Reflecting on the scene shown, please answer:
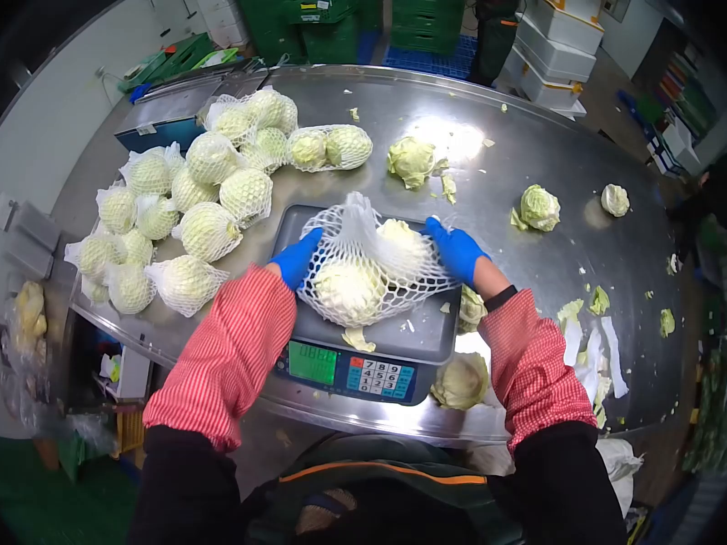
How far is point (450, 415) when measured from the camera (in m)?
0.497

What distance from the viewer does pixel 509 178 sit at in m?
0.659

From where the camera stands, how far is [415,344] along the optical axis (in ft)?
1.417

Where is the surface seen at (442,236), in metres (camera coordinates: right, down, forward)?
(0.109, -0.050, 0.369)

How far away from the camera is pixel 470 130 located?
2.344ft

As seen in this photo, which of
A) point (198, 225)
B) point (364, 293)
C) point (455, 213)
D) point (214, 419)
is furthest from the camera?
point (455, 213)

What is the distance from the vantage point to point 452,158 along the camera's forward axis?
68.6 centimetres

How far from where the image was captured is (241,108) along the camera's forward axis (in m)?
0.561

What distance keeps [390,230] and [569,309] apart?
49.0 centimetres

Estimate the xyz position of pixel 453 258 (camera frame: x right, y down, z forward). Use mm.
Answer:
(119, -19, 356)

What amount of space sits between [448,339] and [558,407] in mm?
217

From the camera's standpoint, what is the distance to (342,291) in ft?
1.176

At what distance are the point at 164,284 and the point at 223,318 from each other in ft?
1.088

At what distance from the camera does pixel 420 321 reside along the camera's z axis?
1.453ft

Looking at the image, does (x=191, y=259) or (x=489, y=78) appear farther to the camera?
(x=489, y=78)

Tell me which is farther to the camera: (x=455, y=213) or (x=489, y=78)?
(x=489, y=78)

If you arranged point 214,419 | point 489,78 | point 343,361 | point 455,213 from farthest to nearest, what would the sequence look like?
point 489,78, point 455,213, point 343,361, point 214,419

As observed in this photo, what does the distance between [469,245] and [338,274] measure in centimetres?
18.0

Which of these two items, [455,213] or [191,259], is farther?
[455,213]

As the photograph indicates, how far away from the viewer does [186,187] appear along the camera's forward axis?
569mm

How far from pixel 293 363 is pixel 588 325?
2.280 ft

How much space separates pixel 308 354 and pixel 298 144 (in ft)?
1.533

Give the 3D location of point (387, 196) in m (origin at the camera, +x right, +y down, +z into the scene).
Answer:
(0.059, -0.186, 0.667)
